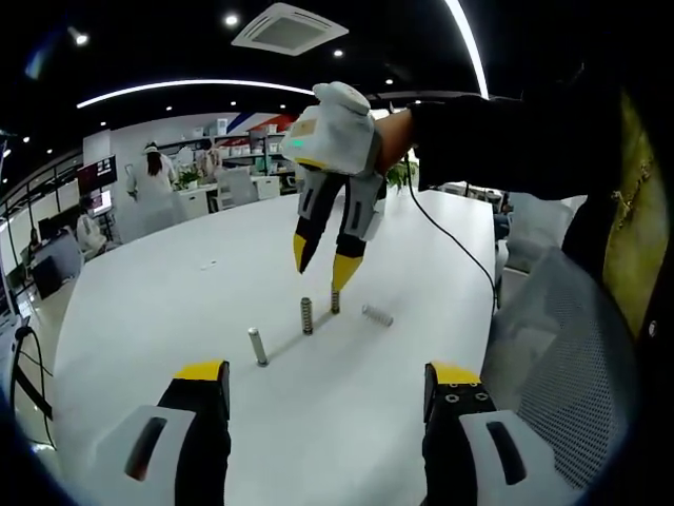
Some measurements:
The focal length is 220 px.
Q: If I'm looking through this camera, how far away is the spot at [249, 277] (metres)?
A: 0.451 m
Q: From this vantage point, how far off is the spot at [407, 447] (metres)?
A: 0.153 m
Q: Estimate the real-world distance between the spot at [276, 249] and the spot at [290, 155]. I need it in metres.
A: 0.437 m
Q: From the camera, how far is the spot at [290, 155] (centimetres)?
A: 16.9 cm
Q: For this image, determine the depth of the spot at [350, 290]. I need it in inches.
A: 16.1 in
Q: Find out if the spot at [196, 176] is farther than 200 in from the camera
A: no
